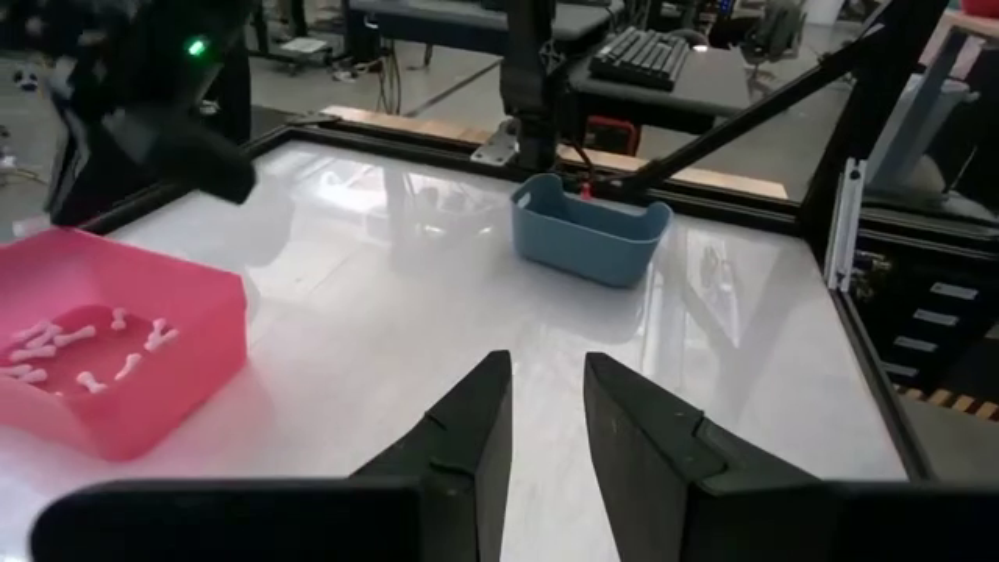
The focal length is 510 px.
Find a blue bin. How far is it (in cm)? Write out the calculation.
Location: (590, 231)
Endpoints: (513, 212), (655, 249)
Apparent size = sqrt((655 - 513)**2 + (249 - 212)**2) = 147 px
True size ~ 13.8 cm
Depth = focal length * true size / apparent size = 510 * 13.8 / 147 = 47.9 cm
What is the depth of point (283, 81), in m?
3.848
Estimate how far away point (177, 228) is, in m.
0.522
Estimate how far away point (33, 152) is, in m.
2.528
